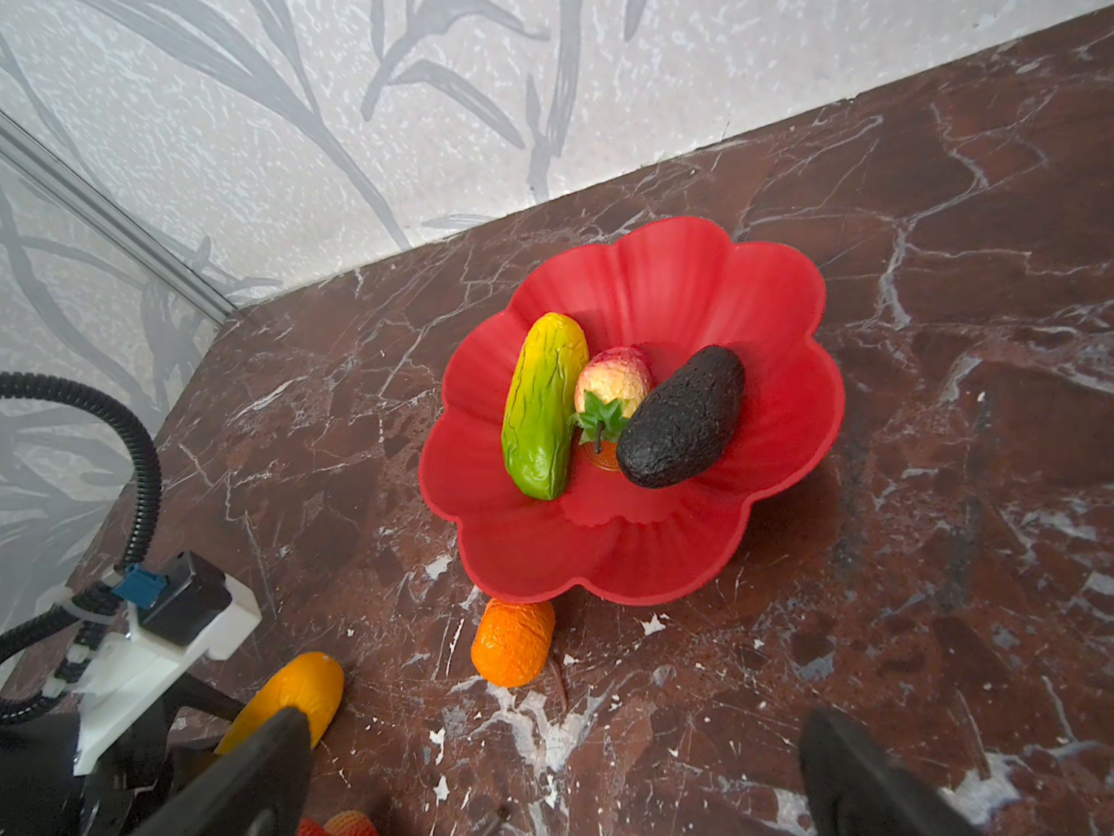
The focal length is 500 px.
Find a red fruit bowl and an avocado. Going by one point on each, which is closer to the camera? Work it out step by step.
Red fruit bowl: at (674, 290), depth: about 34.4 cm
Avocado: at (674, 440), depth: about 25.4 cm
Comparison: 25.4 < 34.4
Answer: avocado
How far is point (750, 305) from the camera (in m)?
0.300
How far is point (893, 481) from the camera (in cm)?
24.6
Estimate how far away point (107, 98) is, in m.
0.561
